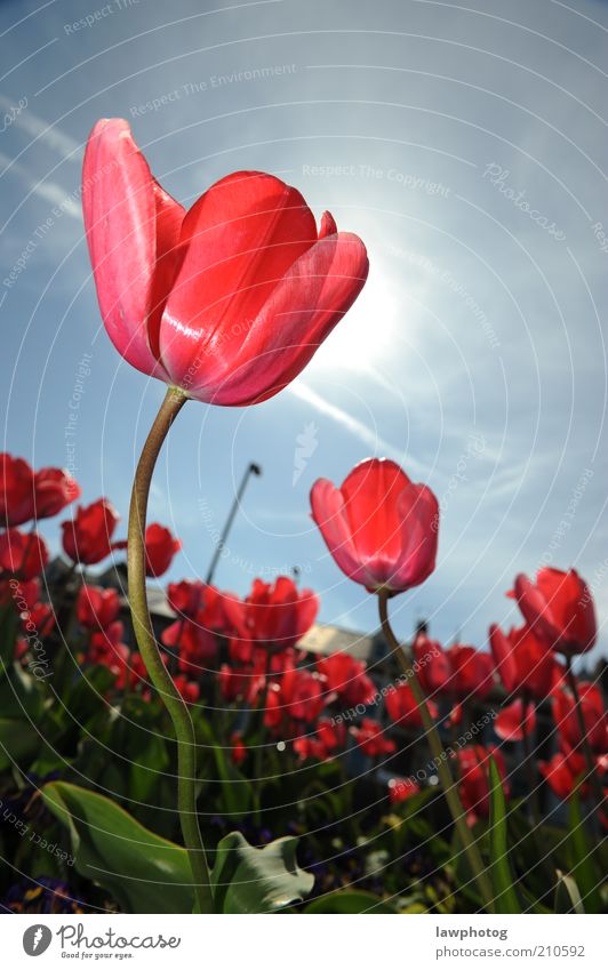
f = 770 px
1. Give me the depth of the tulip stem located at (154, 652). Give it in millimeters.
197 mm
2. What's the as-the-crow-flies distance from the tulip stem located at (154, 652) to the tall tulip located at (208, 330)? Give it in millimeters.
92 mm
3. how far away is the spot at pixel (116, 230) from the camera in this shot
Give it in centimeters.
21.8 cm
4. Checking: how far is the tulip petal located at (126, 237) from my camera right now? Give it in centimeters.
21.7 cm
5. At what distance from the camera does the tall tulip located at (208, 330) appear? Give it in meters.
0.224 m
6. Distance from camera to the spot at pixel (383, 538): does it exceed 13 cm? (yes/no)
yes
